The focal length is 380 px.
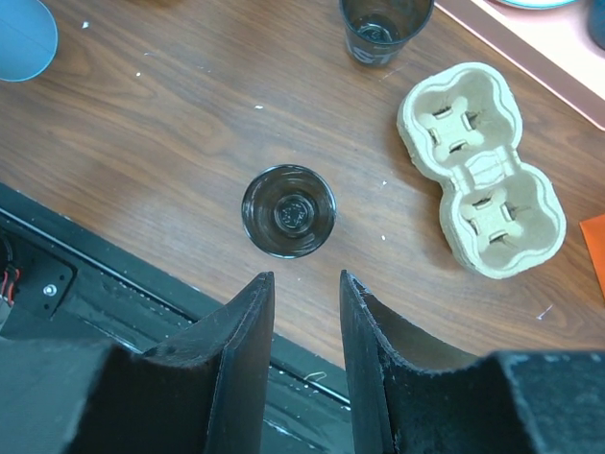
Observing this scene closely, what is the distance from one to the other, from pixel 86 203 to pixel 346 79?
0.347 metres

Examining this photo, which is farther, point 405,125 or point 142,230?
point 142,230

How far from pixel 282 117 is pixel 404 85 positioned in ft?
0.488

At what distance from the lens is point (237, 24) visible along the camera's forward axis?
0.453m

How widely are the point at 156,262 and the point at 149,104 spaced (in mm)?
191

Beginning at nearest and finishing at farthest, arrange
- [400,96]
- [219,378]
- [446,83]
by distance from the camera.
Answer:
[219,378], [446,83], [400,96]

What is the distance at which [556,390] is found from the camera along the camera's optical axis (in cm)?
3.1

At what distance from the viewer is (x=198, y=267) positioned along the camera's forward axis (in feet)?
1.497

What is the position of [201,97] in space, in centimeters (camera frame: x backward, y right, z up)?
(-45.5, -12.1, 15.5)

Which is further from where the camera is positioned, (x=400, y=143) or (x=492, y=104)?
(x=400, y=143)

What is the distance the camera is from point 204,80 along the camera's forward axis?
45.5cm

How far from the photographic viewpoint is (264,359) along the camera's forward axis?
0.381 ft

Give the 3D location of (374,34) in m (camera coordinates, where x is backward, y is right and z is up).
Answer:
(-0.443, 0.084, 0.226)

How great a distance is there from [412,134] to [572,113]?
223 millimetres

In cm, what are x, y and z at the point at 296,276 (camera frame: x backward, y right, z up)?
(-45.1, -0.7, -6.0)

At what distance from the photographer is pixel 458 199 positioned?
1.217 feet

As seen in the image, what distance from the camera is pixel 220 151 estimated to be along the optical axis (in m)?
0.455

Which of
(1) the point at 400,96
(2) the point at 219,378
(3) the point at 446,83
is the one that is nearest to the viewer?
(2) the point at 219,378

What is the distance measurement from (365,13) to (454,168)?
21.1cm

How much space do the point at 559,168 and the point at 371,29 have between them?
0.906 ft

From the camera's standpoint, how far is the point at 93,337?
1.493 feet

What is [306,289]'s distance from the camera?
0.451 metres

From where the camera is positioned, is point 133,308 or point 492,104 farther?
point 133,308
